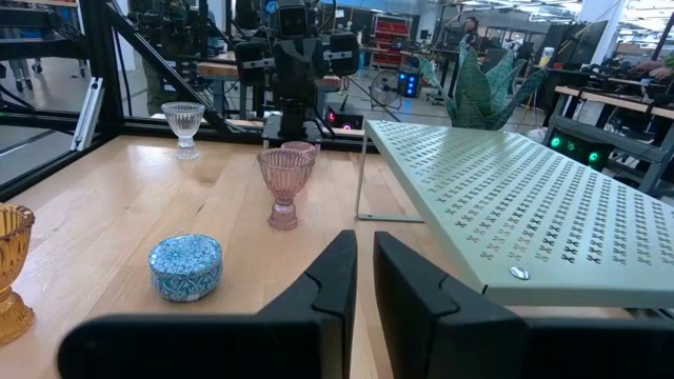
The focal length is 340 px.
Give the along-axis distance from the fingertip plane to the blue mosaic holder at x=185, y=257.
Approximately 15.6 centimetres.
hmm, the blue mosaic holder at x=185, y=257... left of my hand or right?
Left.
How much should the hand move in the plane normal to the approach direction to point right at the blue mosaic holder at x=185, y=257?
14.0 centimetres left / 10.2 centimetres down.
